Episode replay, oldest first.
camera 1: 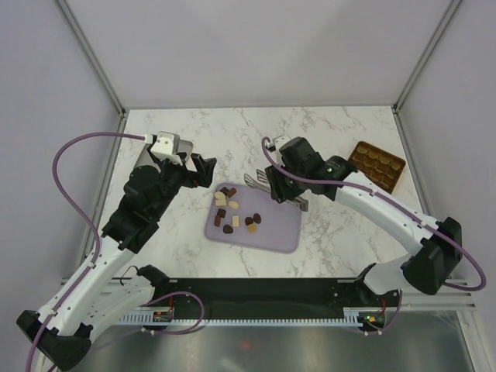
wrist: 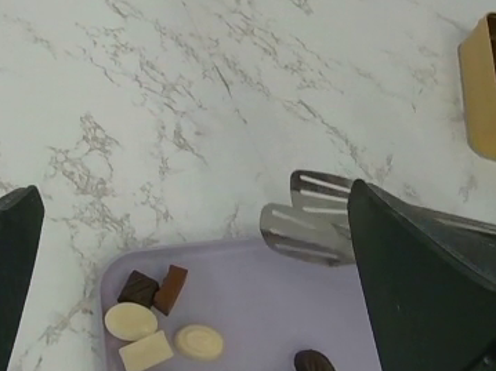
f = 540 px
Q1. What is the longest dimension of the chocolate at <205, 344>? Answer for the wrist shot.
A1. 0.038 metres

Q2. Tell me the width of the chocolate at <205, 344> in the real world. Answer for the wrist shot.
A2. 0.025 metres

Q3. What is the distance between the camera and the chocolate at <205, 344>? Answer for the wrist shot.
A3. 0.416 metres

